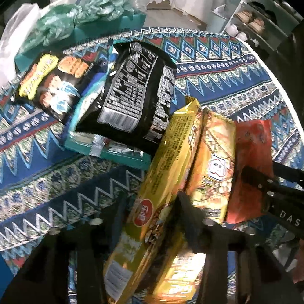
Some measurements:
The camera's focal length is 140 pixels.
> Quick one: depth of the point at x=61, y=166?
Approximately 12.4 centimetres.
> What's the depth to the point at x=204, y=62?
Approximately 20.4 centimetres.
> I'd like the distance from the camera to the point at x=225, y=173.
Approximately 12.4 centimetres.
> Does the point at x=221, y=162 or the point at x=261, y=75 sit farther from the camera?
The point at x=261, y=75.
